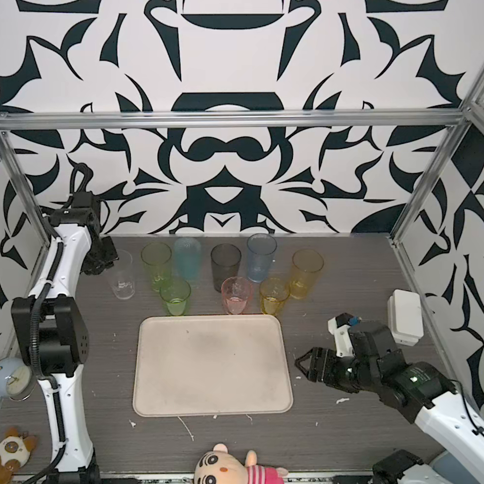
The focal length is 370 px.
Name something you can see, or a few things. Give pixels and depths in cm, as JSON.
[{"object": "beige plastic tray", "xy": [211, 364], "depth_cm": 94.1}, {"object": "tall green plastic cup", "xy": [157, 257], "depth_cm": 100.1}, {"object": "dark grey plastic cup", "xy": [225, 258], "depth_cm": 101.5}, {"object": "short green plastic cup", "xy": [175, 293], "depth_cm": 106.6}, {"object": "tall yellow plastic cup", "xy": [306, 263], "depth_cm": 99.1}, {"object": "tall blue plastic cup", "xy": [261, 247], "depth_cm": 104.3}]
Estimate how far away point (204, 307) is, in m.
1.057
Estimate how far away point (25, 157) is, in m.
1.057
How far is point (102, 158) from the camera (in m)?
1.066
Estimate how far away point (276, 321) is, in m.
1.021
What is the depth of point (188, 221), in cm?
124.6
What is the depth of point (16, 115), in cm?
96.2
